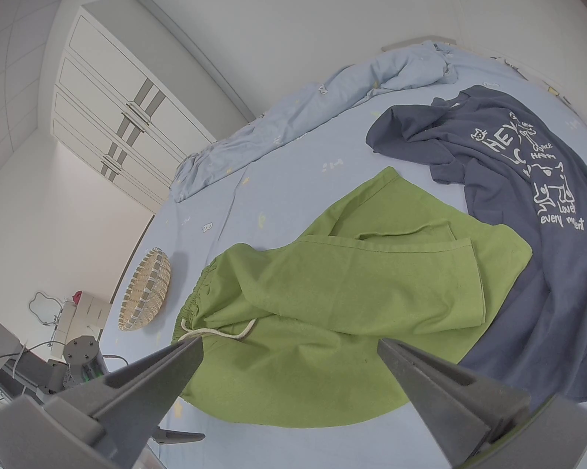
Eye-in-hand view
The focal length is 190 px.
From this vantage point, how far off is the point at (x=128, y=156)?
I'd say 131.6 centimetres.
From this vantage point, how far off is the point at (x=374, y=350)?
I'd say 17.4 centimetres.
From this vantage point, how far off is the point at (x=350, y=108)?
I'd say 54.4 centimetres.
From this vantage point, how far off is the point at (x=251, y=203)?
I'd say 49.6 centimetres.
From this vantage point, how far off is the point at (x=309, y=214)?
I'd say 36.1 centimetres.
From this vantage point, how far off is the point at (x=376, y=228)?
I'd say 26.8 centimetres.
